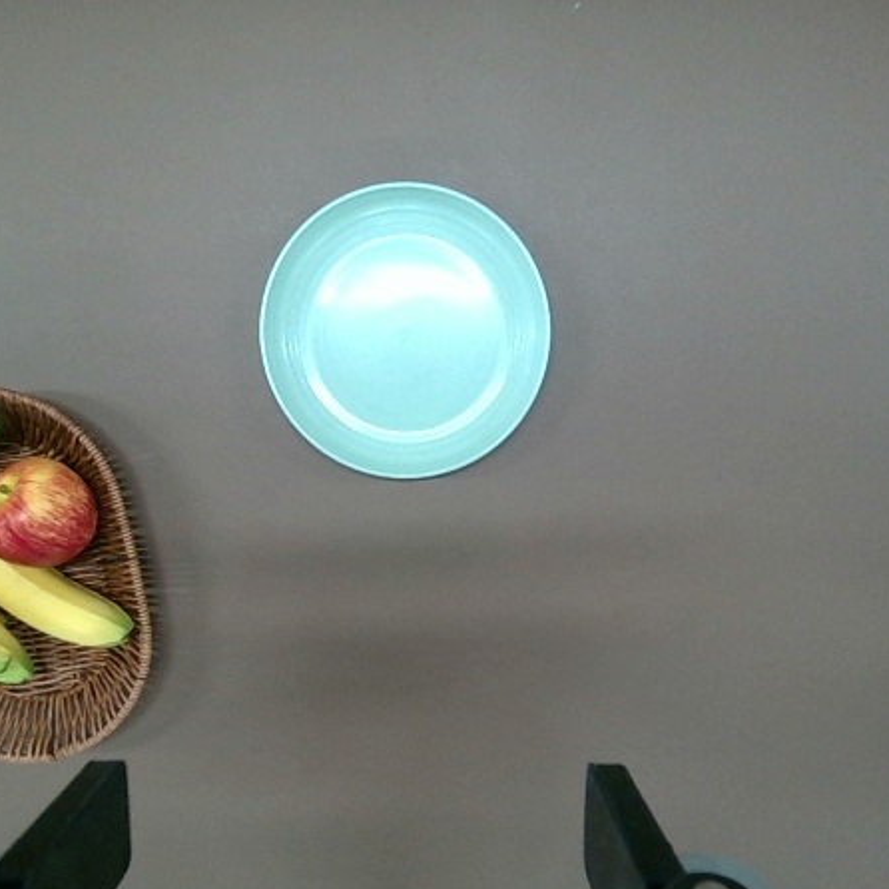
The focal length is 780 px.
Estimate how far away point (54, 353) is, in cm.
55.6
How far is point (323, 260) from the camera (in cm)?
53.2
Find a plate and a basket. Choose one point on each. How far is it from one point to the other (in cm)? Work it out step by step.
Plate: at (405, 307), depth ~ 54.0 cm
Basket: at (80, 692), depth ~ 57.9 cm
Gap across the image ~ 37.2 cm
Depth gap = 57.9 - 54.0 = 3.9 cm
Total distance = sqrt(gap across the image**2 + depth gap**2) = sqrt(37.2**2 + 3.9**2) = 37.4 cm
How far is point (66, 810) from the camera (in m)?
0.127
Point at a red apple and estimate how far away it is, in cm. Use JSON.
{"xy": [36, 509], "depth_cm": 50.0}
